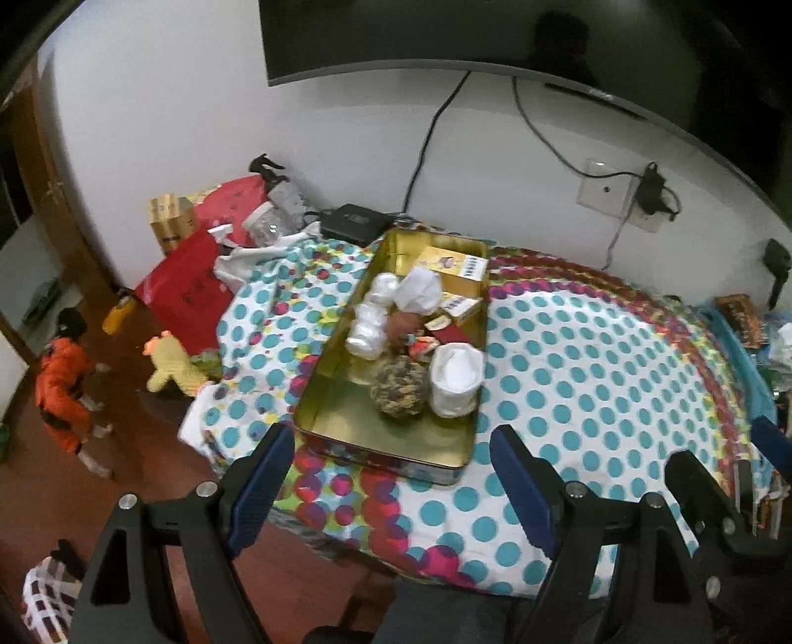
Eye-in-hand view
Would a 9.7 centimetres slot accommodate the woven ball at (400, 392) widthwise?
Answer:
yes
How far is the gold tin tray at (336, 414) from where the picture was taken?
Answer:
I'd estimate 30.0 centimetres.
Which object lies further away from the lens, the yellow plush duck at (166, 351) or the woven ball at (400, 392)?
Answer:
Farther: the yellow plush duck
